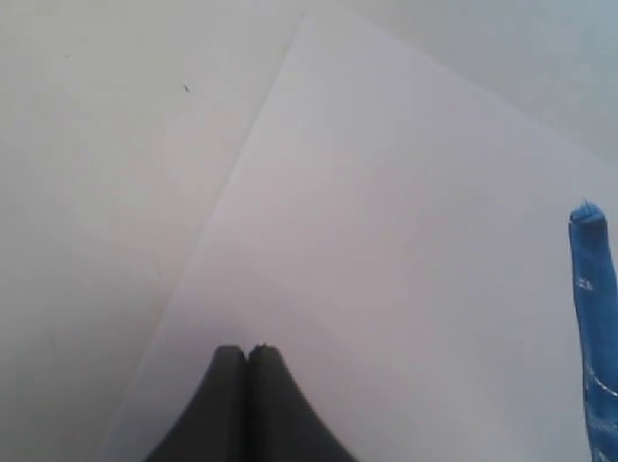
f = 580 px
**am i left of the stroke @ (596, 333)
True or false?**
True

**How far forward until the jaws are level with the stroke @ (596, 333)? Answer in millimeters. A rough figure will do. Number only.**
51

